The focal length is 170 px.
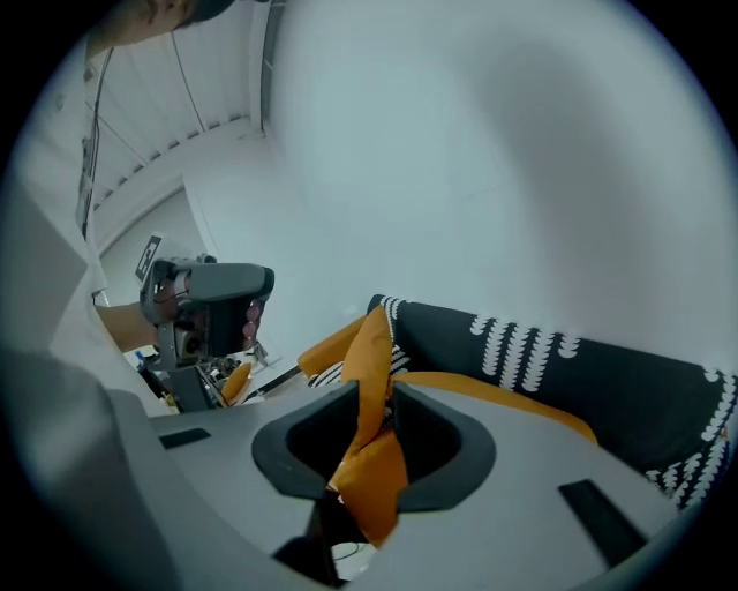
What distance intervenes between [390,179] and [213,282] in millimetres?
643

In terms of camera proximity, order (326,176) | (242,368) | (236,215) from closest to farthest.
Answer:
(326,176) → (242,368) → (236,215)

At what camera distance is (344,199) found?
0.903 metres

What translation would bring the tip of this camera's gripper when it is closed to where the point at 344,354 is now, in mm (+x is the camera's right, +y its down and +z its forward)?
(-173, 336, 1024)

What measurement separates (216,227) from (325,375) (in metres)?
1.765

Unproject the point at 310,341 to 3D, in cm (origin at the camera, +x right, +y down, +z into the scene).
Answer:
(-66.9, 48.8, 184.3)

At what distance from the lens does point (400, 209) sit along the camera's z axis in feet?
1.990

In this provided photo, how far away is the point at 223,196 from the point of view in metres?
1.313

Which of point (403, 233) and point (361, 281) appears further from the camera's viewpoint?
point (361, 281)

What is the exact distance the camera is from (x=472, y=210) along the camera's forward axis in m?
0.389

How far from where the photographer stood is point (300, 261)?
170.5cm

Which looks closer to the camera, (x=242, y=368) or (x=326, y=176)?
(x=326, y=176)

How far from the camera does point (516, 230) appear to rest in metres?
0.320

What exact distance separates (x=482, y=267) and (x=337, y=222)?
97.4cm

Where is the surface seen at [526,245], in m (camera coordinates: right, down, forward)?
(0.358, -0.120, 0.314)

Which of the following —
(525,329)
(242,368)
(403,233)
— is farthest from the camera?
(242,368)

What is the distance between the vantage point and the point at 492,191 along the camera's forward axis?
12.53 inches

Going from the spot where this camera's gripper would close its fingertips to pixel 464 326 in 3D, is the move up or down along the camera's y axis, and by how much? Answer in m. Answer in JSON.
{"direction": "down", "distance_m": 0.047}

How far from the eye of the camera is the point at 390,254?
0.815 m

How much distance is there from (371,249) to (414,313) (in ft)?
1.349

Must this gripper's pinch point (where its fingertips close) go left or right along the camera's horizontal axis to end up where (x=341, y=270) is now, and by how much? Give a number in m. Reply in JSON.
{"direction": "left", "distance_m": 0.250}

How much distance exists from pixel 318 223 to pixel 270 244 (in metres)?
0.573

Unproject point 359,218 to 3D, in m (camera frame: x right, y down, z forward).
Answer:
(-0.063, -0.418, 0.878)

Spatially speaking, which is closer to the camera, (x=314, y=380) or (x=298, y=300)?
(x=314, y=380)

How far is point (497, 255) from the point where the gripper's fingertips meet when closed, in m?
0.472

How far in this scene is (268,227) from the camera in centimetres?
154.4

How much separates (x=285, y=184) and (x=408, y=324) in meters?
1.865
